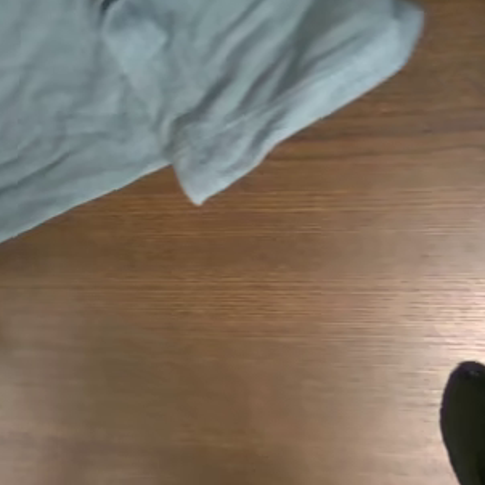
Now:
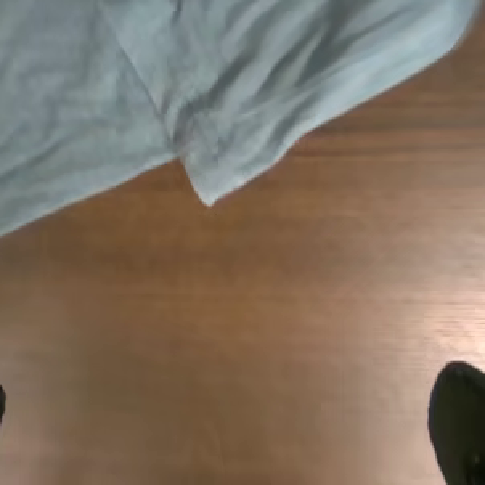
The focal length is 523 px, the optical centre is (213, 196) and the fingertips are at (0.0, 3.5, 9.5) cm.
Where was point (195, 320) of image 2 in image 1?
[188, 309]
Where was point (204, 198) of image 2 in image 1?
[194, 198]
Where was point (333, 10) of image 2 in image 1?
[298, 38]
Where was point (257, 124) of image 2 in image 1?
[238, 134]
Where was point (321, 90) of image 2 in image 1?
[291, 105]
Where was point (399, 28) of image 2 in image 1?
[351, 52]
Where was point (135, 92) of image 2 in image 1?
[134, 108]
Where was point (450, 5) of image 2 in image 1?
[392, 33]
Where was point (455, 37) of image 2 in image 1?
[400, 59]
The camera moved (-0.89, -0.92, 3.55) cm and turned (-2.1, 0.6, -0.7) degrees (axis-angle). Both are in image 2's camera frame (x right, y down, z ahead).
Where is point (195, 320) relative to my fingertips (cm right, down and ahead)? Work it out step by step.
In image 1: (188, 309)
Lens distortion: small
Without the rotation = (188, 309) rotated by (2.1, -0.6, 0.7) degrees = (181, 289)
Shift in y = 289 - 320 = -31 px
Pixels from centre = 289 - 196 = 93 px
Depth = (focal length * move down - pixels from centre * move ahead) / shift = (523 * (-0.92) - 93 * 3.55) / (-31) = (-481.16 - 330.15) / (-31) = -811.31 / (-31) = 26.2 cm
Right of the camera = (x - centre x) * depth / focal length = (195 - 213) * 26.2 / 523 = -0.9 cm
Down from the camera = (y - centre y) * depth / focal length = (320 - 196) * 26.2 / 523 = 6.2 cm
From the fingertips = (right, down, depth) - fingertips = (-0.9, 6.2, 26.2) - (0.0, 3.5, 9.5) = (-0.9, 2.7, 16.7) cm
Between the fingers? no
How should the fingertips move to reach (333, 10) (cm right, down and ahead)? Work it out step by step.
In image 1: (298, 38)
Lens distortion: small
Without the rotation = (298, 38) rotated by (2.1, -0.6, 0.7) degrees = (295, 18)
Shift in x = 295 - 333 = -38 px
Pixels from centre = 295 - 213 = 82 px
Depth = (focal length * move right - pixels from centre * move ahead) / shift = (523 * (-0.89) - 82 * 3.55) / (-38) = (-465.47 - 291.1) / (-38) = -756.57 / (-38) = 19.9 cm
Right of the camera = (x - centre x) * depth / focal length = (333 - 213) * 19.9 / 523 = 4.6 cm
Down from the camera = (y - centre y) * depth / focal length = (10 - 196) * 19.9 / 523 = -7.1 cm
From the fingertips = (right, down, depth) - fingertips = (4.6, -7.1, 19.9) - (0.0, 3.5, 9.5) = (4.6, -10.6, 10.4) cm
Between the fingers? no
